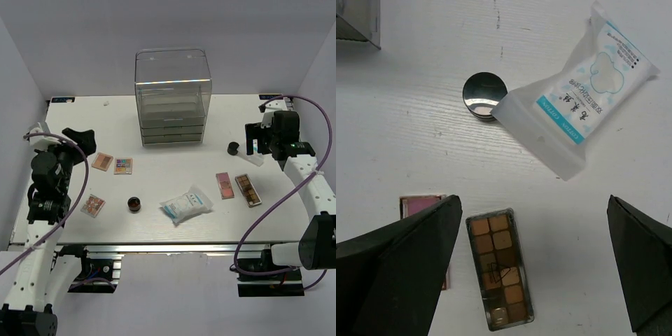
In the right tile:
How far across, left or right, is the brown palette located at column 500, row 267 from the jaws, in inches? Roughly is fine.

2 in to the left

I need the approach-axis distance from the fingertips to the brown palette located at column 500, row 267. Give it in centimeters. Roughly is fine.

Roughly 3 cm

